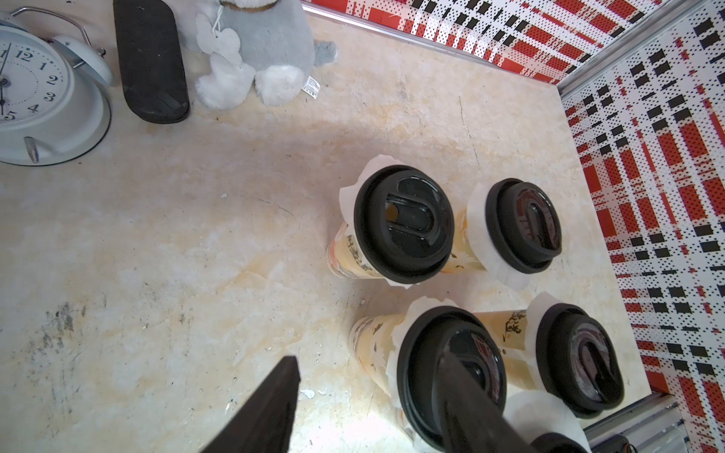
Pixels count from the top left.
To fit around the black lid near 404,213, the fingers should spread 8.0 centimeters.
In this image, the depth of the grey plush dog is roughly 31.3 centimeters.
